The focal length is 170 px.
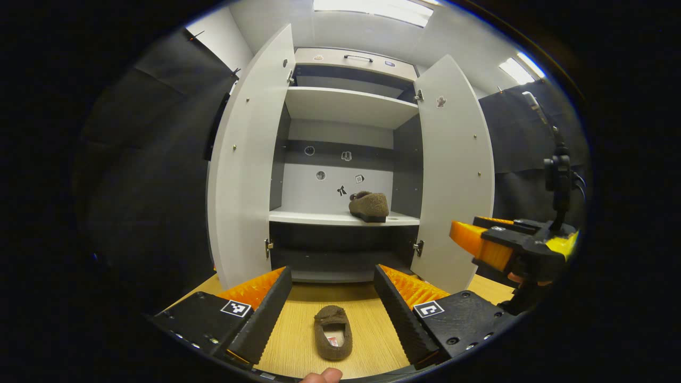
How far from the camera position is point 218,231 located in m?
0.188

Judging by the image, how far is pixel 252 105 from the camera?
0.801ft

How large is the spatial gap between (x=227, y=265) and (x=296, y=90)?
58.6cm

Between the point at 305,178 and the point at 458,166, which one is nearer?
the point at 458,166

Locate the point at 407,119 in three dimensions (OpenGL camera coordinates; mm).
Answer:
(283, 351, -605)

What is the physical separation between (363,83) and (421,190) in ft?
1.867

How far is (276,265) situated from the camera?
19.26 inches

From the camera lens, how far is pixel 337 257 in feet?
2.051

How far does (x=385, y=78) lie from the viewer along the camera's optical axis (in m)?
0.534

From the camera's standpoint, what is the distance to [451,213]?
365 mm

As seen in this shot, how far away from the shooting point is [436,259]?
0.392 metres

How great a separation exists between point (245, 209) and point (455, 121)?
0.545m

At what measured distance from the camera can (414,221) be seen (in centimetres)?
50.6

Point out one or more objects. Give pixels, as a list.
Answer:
- handle (357, 57)

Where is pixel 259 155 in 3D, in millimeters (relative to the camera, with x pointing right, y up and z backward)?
(-180, 98, -342)

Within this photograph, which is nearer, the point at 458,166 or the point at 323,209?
the point at 458,166

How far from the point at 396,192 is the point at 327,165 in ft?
1.079

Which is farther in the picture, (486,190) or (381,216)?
(381,216)
